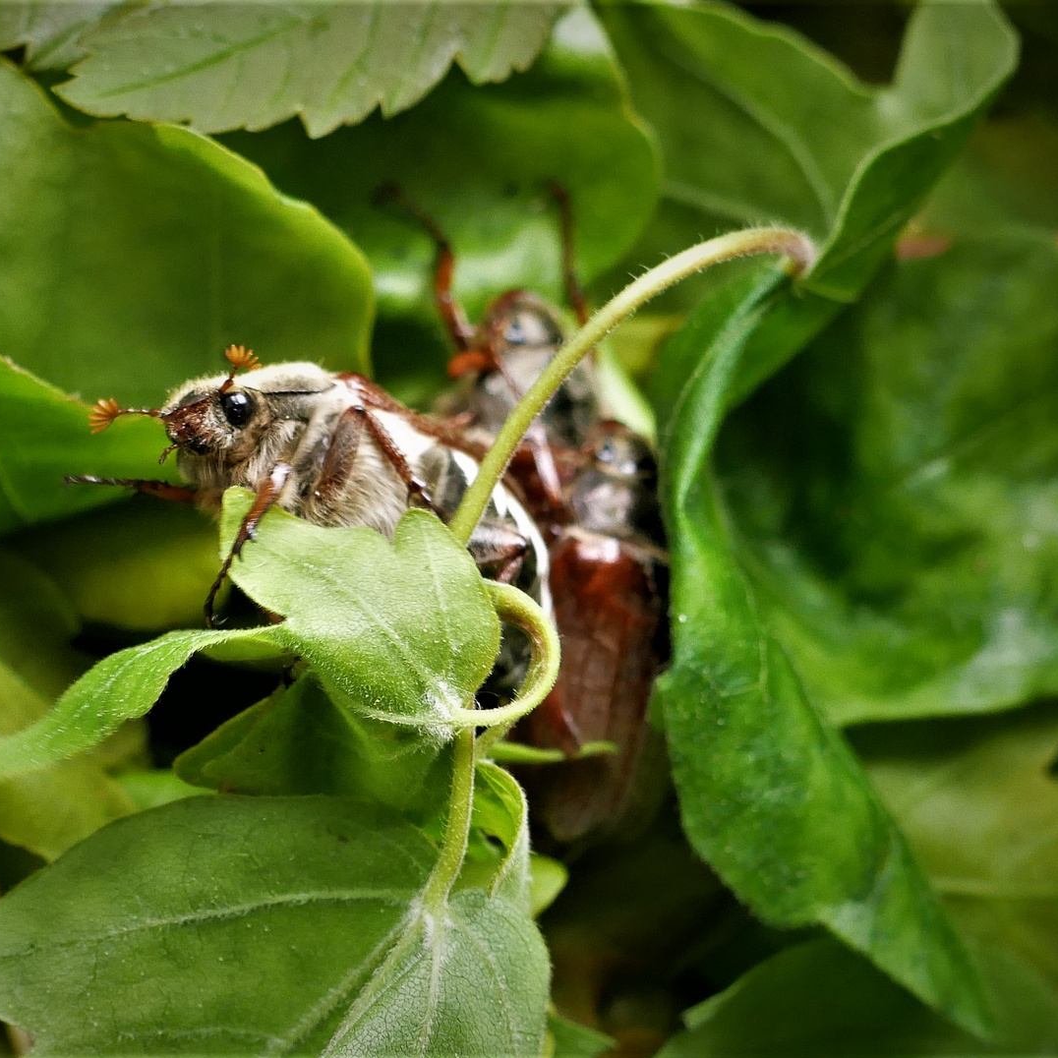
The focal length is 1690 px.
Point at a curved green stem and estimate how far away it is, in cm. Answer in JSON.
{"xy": [600, 331], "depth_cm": 8.6}
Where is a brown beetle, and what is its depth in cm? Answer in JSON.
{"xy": [587, 551], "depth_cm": 10.4}
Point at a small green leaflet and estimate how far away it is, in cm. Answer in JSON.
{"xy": [774, 733], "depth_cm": 9.6}
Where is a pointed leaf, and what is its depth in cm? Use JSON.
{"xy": [331, 620], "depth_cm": 7.7}
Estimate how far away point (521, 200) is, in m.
0.12
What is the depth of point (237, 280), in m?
0.10
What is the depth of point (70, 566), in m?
0.10
